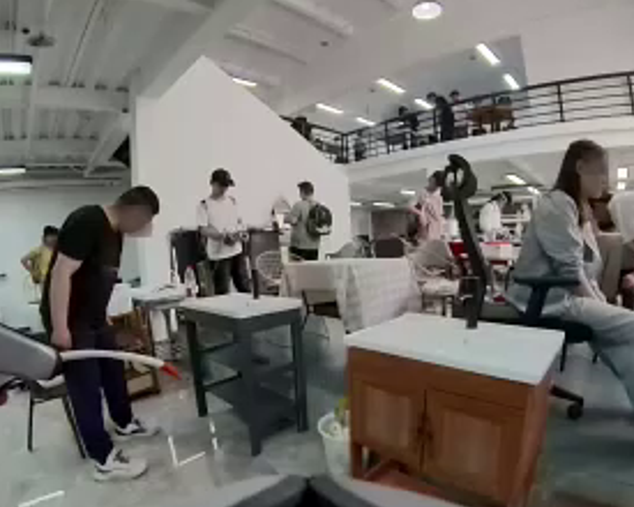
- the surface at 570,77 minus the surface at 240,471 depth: 361 centimetres
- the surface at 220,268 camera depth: 371 centimetres
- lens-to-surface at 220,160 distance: 431 centimetres
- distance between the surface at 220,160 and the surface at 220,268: 148 centimetres
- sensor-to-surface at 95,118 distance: 405 centimetres
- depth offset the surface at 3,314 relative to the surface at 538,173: -190 centimetres
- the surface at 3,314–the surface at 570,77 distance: 1042 centimetres
